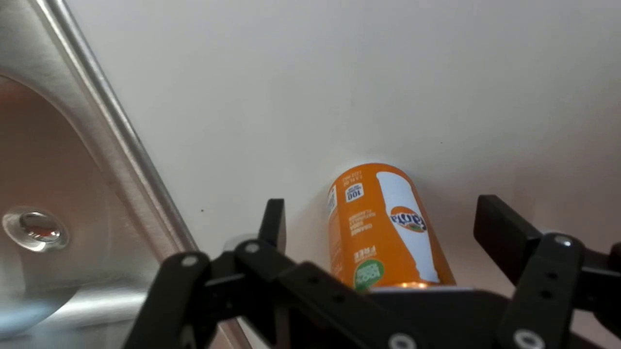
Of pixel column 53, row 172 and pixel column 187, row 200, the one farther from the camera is pixel column 53, row 172.
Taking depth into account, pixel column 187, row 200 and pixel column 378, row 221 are 13.2 cm apart.
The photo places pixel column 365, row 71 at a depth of 19.0 cm.
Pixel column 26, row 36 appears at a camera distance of 17.6 cm.
